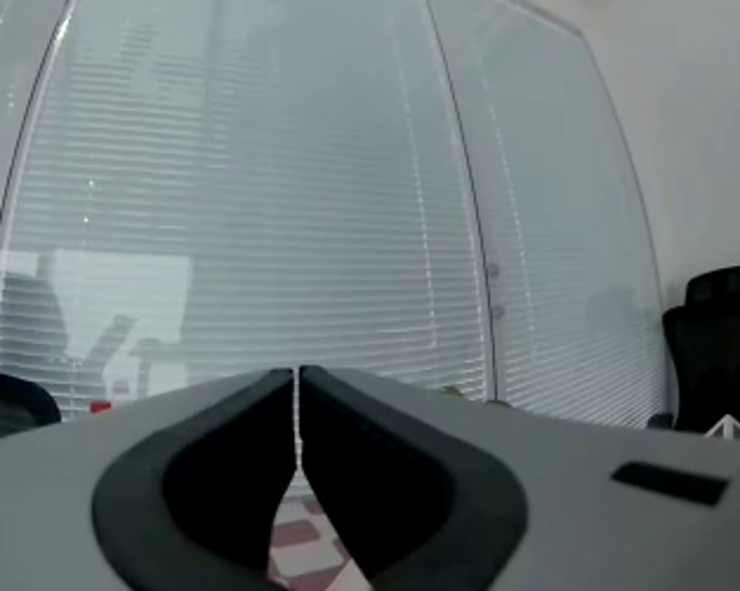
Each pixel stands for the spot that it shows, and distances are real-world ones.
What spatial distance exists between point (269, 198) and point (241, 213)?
0.226 ft

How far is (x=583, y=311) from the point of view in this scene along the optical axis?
1.15 metres

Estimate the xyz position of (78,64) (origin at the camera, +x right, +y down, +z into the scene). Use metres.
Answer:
(-0.617, -0.471, 0.487)

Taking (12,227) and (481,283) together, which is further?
(481,283)

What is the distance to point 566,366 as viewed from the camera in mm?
1095

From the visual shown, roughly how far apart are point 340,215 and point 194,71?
474mm

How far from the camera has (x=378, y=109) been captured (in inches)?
32.89

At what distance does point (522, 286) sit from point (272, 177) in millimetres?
749

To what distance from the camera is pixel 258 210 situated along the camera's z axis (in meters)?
0.68

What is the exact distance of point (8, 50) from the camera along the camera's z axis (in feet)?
1.30

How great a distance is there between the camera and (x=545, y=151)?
1.14 m

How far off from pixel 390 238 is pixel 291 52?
531 mm

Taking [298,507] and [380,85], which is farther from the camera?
[380,85]

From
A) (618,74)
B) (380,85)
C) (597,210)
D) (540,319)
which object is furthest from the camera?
(618,74)

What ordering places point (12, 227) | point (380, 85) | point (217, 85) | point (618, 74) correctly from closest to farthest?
point (12, 227) < point (217, 85) < point (380, 85) < point (618, 74)

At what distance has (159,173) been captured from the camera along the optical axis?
0.59 meters

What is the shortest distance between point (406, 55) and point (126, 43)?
2.544ft

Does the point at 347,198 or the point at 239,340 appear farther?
the point at 347,198

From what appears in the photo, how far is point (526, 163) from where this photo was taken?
3.558ft

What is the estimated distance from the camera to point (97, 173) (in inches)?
20.80

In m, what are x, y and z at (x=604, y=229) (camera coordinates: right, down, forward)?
(0.896, -0.206, 1.266)

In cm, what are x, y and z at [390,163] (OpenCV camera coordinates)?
(5.7, -32.1, 84.1)

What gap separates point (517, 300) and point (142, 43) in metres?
1.17
